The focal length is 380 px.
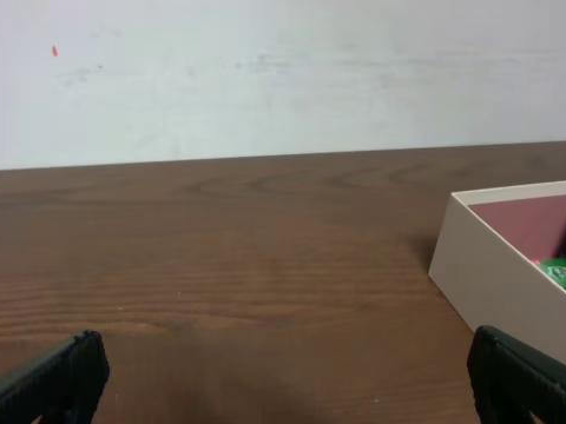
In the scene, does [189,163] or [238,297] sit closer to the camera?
[238,297]

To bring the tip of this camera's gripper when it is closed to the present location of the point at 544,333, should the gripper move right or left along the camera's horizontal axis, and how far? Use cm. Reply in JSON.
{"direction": "right", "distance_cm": 16.7}

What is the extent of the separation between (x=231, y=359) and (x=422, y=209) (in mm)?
313

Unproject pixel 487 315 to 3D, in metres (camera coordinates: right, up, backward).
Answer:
(0.157, -0.079, -0.294)

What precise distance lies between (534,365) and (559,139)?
76.9cm

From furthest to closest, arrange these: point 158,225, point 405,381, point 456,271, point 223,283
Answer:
point 158,225
point 223,283
point 456,271
point 405,381

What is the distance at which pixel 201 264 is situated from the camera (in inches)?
15.15

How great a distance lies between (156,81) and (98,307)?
0.33m

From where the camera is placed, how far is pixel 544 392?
0.07 meters

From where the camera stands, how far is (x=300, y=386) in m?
0.27

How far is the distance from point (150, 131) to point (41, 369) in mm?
538

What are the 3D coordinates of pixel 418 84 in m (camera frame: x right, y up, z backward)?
(0.206, 0.196, -0.587)

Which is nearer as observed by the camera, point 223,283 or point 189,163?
point 223,283

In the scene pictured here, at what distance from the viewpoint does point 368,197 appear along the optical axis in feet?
1.67

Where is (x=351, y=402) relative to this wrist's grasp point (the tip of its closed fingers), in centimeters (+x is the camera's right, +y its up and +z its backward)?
(4.9, -9.7, -16.8)

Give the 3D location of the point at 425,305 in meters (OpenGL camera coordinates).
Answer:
(0.126, -0.084, -0.342)

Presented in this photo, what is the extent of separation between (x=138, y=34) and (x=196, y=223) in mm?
265

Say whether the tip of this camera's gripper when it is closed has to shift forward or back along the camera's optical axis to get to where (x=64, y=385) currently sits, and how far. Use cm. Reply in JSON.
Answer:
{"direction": "back", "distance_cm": 1.8}

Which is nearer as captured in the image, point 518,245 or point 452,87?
point 518,245

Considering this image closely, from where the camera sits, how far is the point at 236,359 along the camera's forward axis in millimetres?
290

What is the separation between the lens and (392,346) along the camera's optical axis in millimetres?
303

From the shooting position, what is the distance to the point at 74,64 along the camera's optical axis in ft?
1.66

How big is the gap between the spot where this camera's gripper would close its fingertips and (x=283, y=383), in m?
0.20

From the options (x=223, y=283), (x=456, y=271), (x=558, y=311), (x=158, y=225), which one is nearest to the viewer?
(x=558, y=311)

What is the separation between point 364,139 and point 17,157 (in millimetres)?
532

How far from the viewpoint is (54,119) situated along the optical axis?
1.762 ft

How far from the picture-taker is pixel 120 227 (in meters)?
0.44
